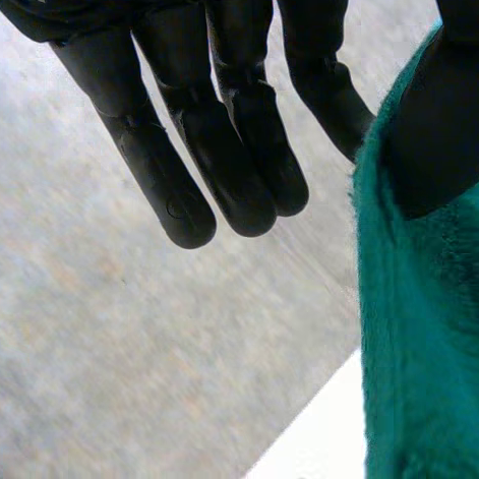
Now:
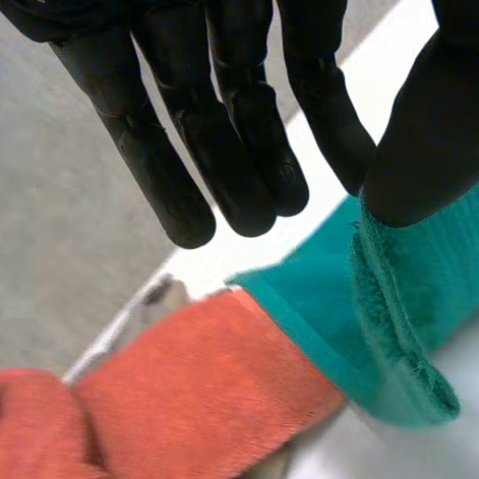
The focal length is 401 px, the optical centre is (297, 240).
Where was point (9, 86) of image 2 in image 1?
[170, 261]
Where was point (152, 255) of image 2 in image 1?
[276, 419]
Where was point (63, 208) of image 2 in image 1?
[200, 370]
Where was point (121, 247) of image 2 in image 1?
[248, 410]
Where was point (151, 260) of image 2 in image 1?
[275, 425]
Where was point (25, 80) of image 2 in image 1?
[183, 255]
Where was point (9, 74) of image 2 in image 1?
[172, 251]
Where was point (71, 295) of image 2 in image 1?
[197, 459]
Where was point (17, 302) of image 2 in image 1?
[149, 463]
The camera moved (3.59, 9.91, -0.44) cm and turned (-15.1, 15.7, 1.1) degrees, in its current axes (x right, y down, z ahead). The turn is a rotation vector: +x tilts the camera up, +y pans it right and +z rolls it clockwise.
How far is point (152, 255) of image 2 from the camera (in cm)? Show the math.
In image 1: (276, 419)
Lens distortion: small
Corrected for the turn = (276, 419) rotated by (15.1, -15.7, -1.1) degrees = (169, 310)
Shift in y = 310 - 255 = 55 px
Pixels from centre = 310 - 240 = 70 px
Depth = (focal length * move down - pixels from centre * move ahead) / shift = (401 * 9.91 - 70 * (-0.44)) / 55 = (3973.91 - (-30.8)) / 55 = 4004.71 / 55 = 72.8 cm
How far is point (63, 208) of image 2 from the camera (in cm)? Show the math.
In image 1: (200, 370)
Lens distortion: small
Corrected for the turn = (200, 370) rotated by (15.1, -15.7, -1.1) degrees = (82, 270)
Shift in y = 270 - 208 = 62 px
Pixels from centre = 270 - 240 = 30 px
Depth = (focal length * move down - pixels from centre * move ahead) / shift = (401 * 9.91 - 30 * (-0.44)) / 62 = (3973.91 - (-13.2)) / 62 = 3987.11 / 62 = 64.3 cm
